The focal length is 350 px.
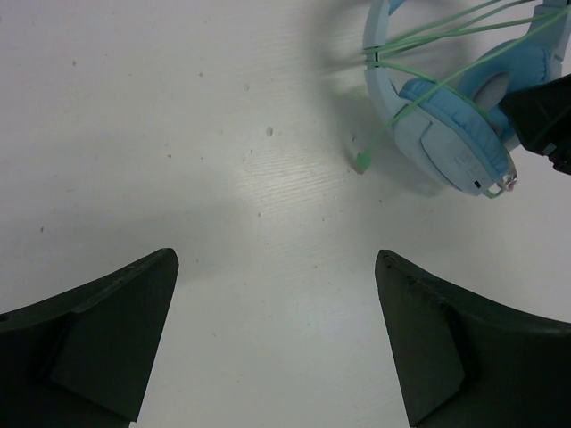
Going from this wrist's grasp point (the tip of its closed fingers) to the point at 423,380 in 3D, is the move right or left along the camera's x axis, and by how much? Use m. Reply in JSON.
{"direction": "right", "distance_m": 0.046}

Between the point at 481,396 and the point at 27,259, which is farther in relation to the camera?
the point at 27,259

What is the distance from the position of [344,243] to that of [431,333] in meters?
0.282

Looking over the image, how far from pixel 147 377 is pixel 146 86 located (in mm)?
268

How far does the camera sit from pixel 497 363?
0.202ft

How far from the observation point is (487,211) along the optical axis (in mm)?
406

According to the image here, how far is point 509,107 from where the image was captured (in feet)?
0.832

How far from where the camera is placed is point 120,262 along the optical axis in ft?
1.061

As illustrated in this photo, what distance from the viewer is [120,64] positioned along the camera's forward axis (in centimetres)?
30.5

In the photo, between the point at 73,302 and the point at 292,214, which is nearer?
the point at 73,302

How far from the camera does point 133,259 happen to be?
1.067 ft

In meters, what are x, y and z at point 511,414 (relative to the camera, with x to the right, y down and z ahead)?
(0.043, 0.037, 0.063)

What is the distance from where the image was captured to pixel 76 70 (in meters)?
0.298

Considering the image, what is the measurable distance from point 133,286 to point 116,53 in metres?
0.272

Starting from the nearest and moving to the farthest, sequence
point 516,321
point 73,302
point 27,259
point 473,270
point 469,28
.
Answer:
point 516,321, point 73,302, point 27,259, point 469,28, point 473,270

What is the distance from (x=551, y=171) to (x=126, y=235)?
1.626ft

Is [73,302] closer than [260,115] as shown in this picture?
Yes

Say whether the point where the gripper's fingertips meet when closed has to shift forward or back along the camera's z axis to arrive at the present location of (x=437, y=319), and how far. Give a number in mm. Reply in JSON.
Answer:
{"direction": "back", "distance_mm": 64}

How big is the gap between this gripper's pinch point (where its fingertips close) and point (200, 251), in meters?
0.204

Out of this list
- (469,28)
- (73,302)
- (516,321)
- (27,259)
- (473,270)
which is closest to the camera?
(516,321)

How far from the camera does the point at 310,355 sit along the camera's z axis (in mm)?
376

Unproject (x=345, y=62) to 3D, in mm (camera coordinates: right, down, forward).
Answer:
(64, -154, 350)

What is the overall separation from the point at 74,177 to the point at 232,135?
14.6 centimetres

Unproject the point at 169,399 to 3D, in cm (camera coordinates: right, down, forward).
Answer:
(-11.4, 18.8, 34.7)

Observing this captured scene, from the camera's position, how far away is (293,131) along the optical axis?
34.6cm

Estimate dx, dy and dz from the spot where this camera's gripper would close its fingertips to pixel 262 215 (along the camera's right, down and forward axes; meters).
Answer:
(-0.014, -0.016, 0.199)

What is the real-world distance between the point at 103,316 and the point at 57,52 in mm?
297
